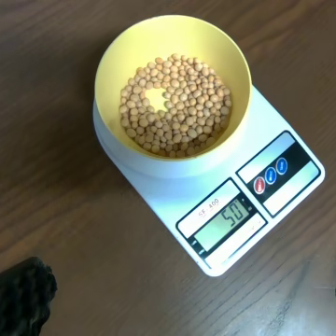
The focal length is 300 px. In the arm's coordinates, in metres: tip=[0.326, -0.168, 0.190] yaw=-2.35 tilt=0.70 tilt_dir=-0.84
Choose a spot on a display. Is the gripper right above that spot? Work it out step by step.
Display: at (225, 217)
Where the gripper would land: (186, 255)
Gap right in the picture ~ 0.036 m
Gap up in the picture ~ 0.034 m
Picture right, in the arm's axes = (cos(yaw), sin(yaw)) = (cos(-2.35), sin(-2.35)) = (-0.703, -0.711)
Picture up, in the arm's axes = (-sin(yaw), cos(yaw)) = (0.711, -0.703)
Move = gap right * picture right + gap up * picture up = 0.036 * (-0.703, -0.711) + 0.034 * (0.711, -0.703) = (-0.001, -0.049) m
New position = tip + move = (0.326, -0.168) + (-0.001, -0.049) = (0.325, -0.217) m
Distance to move = sqrt((-0.001)**2 + (-0.049)**2) = 0.049 m
Lined up (within 0.02 m)? 0.049 >= 0.02, so no
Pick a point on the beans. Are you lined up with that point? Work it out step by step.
Beans: at (187, 104)
Where the gripper would land: (186, 255)
Gap right in the picture ~ -0.001 m
Gap up in the picture ~ 0.128 m
Picture right, in the arm's axes = (cos(yaw), sin(yaw)) = (cos(-2.35), sin(-2.35)) = (-0.703, -0.711)
Picture up, in the arm's axes = (-sin(yaw), cos(yaw)) = (0.711, -0.703)
Move = gap right * picture right + gap up * picture up = -0.001 * (-0.703, -0.711) + 0.128 * (0.711, -0.703) = (0.092, -0.089) m
New position = tip + move = (0.326, -0.168) + (0.092, -0.089) = (0.418, -0.257) m
Distance to move = sqrt(0.092**2 + (-0.089)**2) = 0.128 m
Lined up (within 0.02 m)? 0.128 >= 0.02, so no
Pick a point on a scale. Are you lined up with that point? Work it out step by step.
Scale: at (162, 191)
Where the gripper would land: (186, 255)
Gap right in the picture ~ -0.022 m
Gap up in the picture ~ 0.056 m
Picture right, in the arm's axes = (cos(yaw), sin(yaw)) = (cos(-2.35), sin(-2.35)) = (-0.703, -0.711)
Picture up, in the arm's axes = (-sin(yaw), cos(yaw)) = (0.711, -0.703)
Move = gap right * picture right + gap up * picture up = -0.022 * (-0.703, -0.711) + 0.056 * (0.711, -0.703) = (0.055, -0.024) m
New position = tip + move = (0.326, -0.168) + (0.055, -0.024) = (0.381, -0.192) m
Distance to move = sqrt(0.055**2 + (-0.024)**2) = 0.060 m
Lined up (within 0.02 m)? 0.060 >= 0.02, so no
